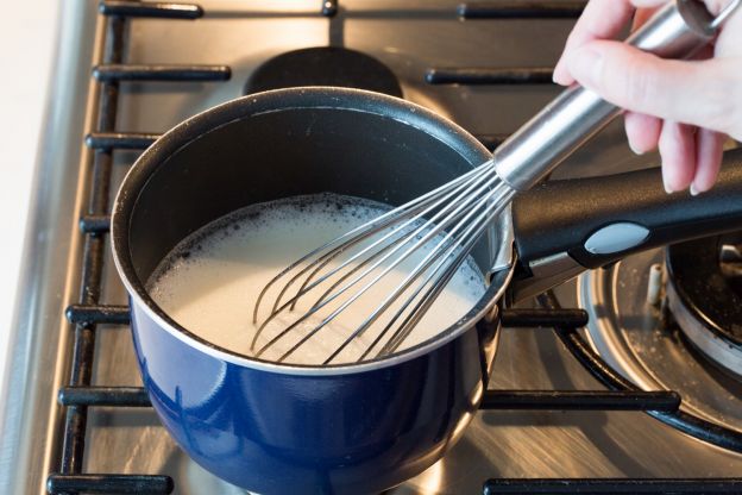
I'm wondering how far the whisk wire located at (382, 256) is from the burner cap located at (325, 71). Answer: roughly 0.14 metres
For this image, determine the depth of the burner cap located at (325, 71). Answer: Its depth is about 0.78 metres.
